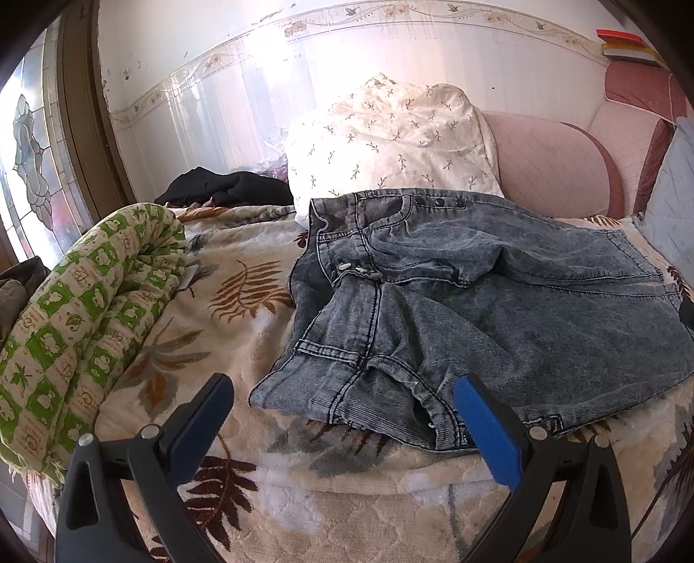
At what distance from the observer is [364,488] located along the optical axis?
14.1 cm

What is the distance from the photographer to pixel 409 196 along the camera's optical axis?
1.175 feet

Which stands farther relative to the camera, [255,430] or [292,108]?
[292,108]

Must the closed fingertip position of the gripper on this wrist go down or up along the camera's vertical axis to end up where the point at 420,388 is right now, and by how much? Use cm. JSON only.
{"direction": "down", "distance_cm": 3.2}

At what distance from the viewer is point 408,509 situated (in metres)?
0.127

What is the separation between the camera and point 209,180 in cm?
56.4

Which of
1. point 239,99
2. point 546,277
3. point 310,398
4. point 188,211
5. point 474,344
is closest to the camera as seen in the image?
point 310,398

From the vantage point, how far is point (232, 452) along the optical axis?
171 mm

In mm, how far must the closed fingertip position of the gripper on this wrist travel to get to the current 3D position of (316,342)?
84

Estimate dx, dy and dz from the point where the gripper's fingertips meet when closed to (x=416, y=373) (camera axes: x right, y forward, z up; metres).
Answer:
(0.056, 0.061, -0.024)

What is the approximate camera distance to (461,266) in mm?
273

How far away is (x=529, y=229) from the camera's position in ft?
1.101

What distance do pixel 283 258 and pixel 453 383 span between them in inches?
12.40

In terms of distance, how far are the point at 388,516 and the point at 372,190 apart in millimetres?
386

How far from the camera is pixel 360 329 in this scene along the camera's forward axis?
21.9 cm

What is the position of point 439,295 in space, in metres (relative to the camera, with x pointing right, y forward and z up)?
(0.102, 0.268, 0.001)

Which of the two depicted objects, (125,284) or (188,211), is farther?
(188,211)

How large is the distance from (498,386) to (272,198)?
504mm

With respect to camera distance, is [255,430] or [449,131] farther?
[449,131]

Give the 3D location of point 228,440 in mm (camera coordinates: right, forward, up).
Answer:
(-93, 180, -118)

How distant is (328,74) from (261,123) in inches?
10.47

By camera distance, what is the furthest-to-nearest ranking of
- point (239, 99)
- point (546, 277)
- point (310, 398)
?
point (239, 99), point (546, 277), point (310, 398)

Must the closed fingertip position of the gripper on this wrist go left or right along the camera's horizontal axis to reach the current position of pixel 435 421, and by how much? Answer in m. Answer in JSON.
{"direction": "right", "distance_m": 0.063}

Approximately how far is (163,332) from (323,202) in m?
0.289

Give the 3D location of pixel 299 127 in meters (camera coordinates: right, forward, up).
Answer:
(-0.090, 0.466, 0.351)

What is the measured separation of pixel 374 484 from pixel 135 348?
1.060ft

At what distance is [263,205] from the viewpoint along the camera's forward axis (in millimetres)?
503
